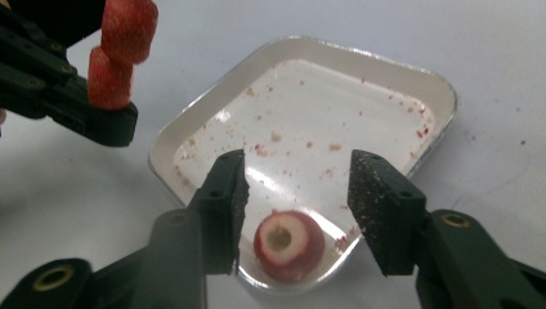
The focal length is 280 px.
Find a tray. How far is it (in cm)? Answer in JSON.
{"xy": [316, 99], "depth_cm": 19.4}
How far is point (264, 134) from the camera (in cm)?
18.8
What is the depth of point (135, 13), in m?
0.113
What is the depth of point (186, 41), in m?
0.312
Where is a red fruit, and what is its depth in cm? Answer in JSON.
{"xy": [289, 237], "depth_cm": 12.1}
